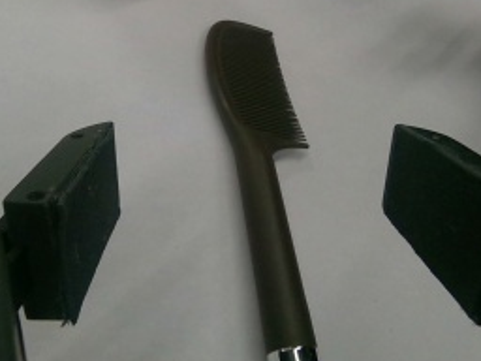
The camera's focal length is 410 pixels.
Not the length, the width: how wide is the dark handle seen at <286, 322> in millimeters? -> 19
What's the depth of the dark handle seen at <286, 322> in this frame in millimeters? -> 150
